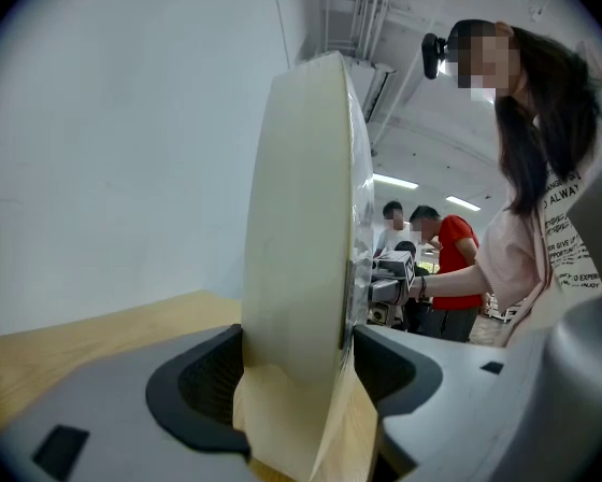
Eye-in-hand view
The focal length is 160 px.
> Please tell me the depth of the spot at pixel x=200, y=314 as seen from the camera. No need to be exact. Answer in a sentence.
The spot at pixel x=200, y=314 sits 15 inches from the camera.
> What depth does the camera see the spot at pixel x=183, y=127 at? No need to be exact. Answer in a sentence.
The range from the camera to the spot at pixel x=183, y=127 is 13 inches.
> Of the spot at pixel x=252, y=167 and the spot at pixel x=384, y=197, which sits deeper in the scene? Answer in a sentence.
Looking at the spot at pixel x=252, y=167 and the spot at pixel x=384, y=197, the one further back is the spot at pixel x=384, y=197.
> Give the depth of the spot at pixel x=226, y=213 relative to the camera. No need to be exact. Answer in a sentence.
Along the camera's viewing axis, the spot at pixel x=226, y=213 is 25 inches out.
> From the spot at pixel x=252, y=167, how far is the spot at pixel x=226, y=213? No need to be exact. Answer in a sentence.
Between the spot at pixel x=252, y=167 and the spot at pixel x=226, y=213, the distance is 11 inches.
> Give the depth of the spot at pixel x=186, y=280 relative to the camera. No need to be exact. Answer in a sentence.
The spot at pixel x=186, y=280 sits 18 inches from the camera.
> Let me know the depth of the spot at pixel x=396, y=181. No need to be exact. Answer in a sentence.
In this image, the depth of the spot at pixel x=396, y=181 is roughly 119 inches.
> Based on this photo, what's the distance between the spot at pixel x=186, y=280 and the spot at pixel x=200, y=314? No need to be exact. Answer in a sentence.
The distance of the spot at pixel x=186, y=280 from the spot at pixel x=200, y=314 is about 6 inches.
